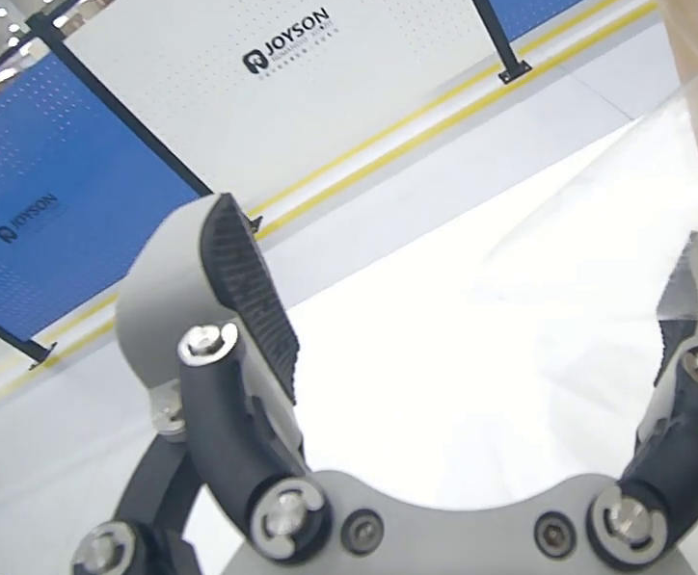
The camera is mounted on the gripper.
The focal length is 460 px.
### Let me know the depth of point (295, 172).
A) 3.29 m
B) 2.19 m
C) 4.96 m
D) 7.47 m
B

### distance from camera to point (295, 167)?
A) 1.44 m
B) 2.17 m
B

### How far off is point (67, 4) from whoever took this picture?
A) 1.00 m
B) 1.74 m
B

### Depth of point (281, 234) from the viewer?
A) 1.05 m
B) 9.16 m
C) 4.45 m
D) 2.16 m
D

